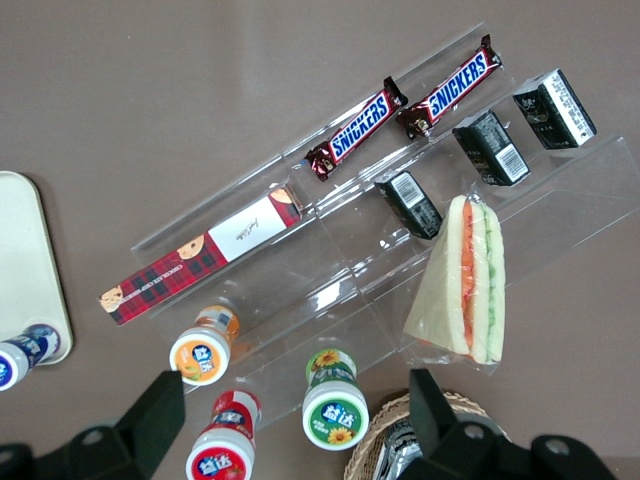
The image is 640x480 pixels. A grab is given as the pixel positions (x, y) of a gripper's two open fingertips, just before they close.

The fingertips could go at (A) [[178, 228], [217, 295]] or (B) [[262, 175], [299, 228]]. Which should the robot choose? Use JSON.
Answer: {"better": "A", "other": "off_balance"}

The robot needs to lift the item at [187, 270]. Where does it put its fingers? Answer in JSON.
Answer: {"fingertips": [[191, 229], [223, 276]]}

